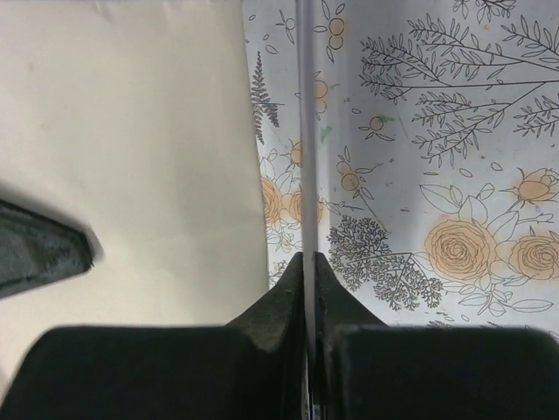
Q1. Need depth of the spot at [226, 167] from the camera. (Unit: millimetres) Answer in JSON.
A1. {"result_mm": 115}

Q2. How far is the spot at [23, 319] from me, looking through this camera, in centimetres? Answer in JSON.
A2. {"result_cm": 12.6}

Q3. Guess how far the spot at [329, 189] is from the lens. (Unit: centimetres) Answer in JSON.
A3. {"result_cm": 25.3}

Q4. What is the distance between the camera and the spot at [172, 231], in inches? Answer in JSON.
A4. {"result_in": 4.7}

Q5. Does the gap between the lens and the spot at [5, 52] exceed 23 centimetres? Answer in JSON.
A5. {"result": false}

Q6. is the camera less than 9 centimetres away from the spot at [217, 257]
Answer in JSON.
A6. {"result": false}

